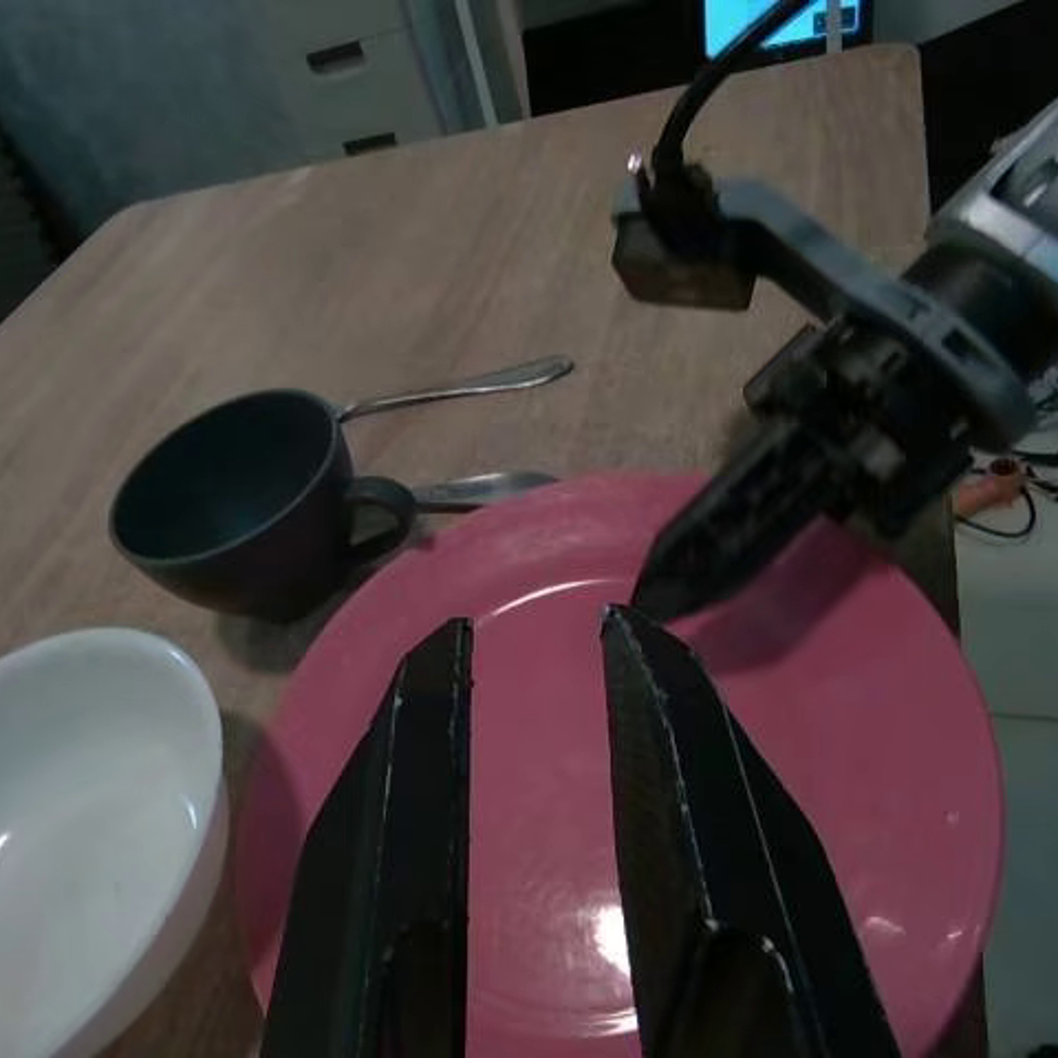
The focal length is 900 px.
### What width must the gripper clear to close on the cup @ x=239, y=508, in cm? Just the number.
8.7

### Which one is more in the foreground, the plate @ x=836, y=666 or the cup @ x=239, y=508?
plate

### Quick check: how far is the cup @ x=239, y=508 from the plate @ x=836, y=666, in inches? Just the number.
10.0

